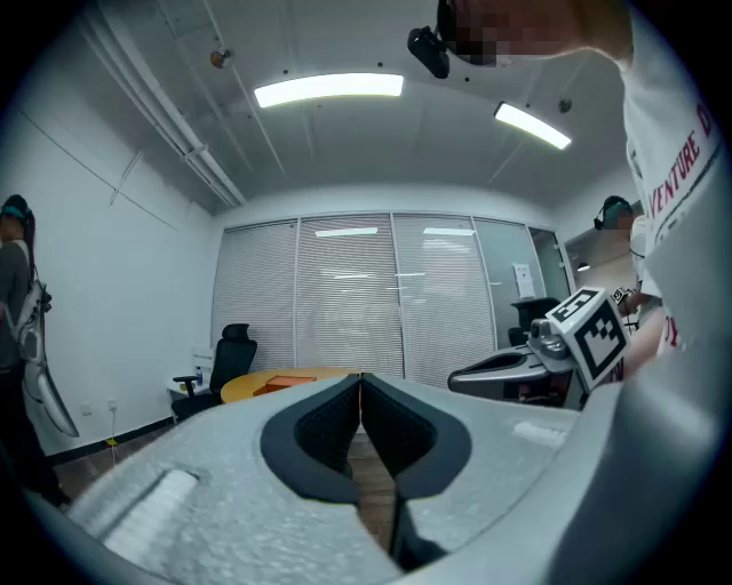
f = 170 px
Estimate the distance from the camera to the spot at pixel 397,176. I need it in metres.
=> 2.10 m
Give me the range from the camera to the spot at pixel 485,382. I need it in metres.
=> 0.14 m
At what distance from the camera does the spot at pixel 356,333 appear? I need it in metres.
=> 1.72 m
How much distance lies between the spot at pixel 356,333 and the spot at pixel 397,176, point to point? I need it in metres.
=> 2.11 m
What's the distance to the spot at pixel 510,194 from the camera position? I need it in metres.
=> 2.12 m
